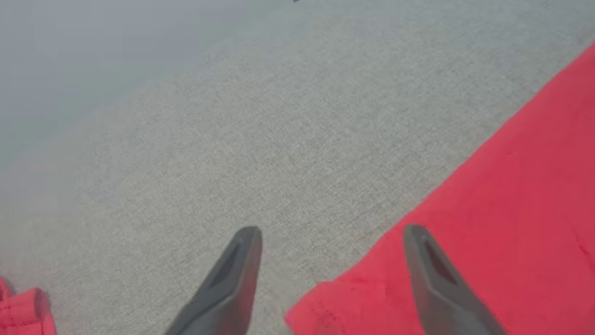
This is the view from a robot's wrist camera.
Input: What's the range from the camera to the point at (x=174, y=30)?
Output: 65.8 cm
Input: Of the point at (x=496, y=39) and the point at (x=101, y=21), is the latter farther from the camera? Answer yes or no.
Output: yes
Input: More than 20 cm between the camera and the point at (x=128, y=142)? Answer yes or no.
Output: yes
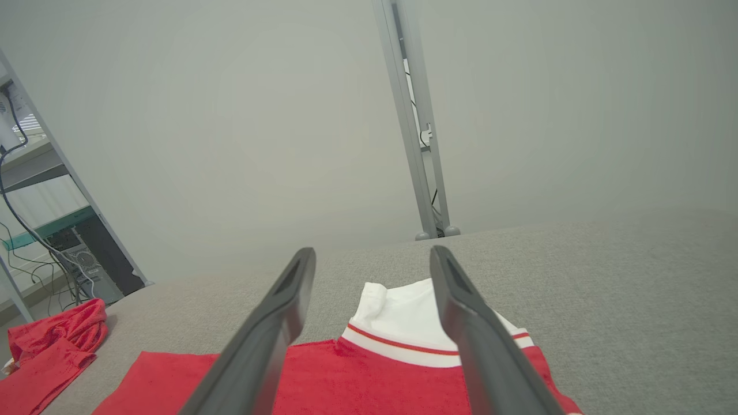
Input: What's the range from the camera to the point at (x=630, y=366)?
Output: 18.5 cm
Input: Of the point at (x=493, y=366) and the point at (x=563, y=189), is the latter farther from the camera? Answer yes or no.
Output: yes
Input: More than 40 cm between the camera and the point at (x=591, y=283)? Answer yes or no.
Output: no
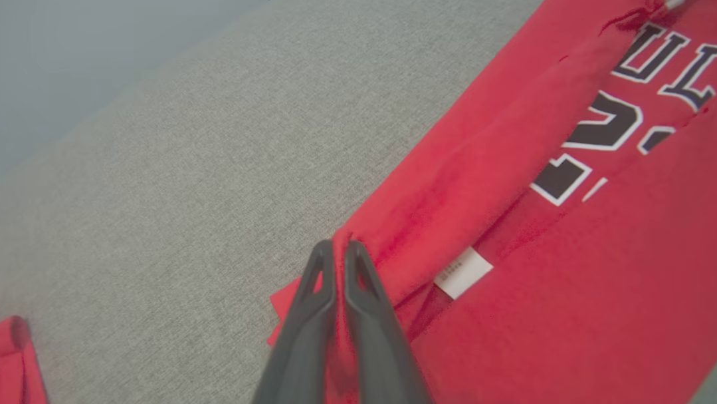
Input: What's the range from the camera to the point at (x=501, y=276)?
Output: 14.4 cm
Input: Of the point at (x=539, y=385) and the point at (x=93, y=373), is the latter farther from the camera? Answer yes or no.
Output: yes
Input: More than 34 cm between the camera and the point at (x=428, y=39)? Answer yes or no.
Output: no
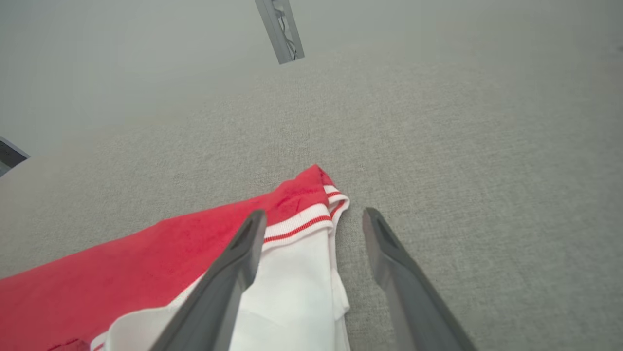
Input: What's the range from the camera to the point at (x=50, y=285)?
Output: 18.2 cm
Input: Of the point at (x=159, y=202) and the point at (x=538, y=291), is the latter farther from the camera? Answer yes or no.
Output: no
Input: More than 8 cm between the camera and the point at (x=503, y=257)? Answer yes or no.
Output: yes
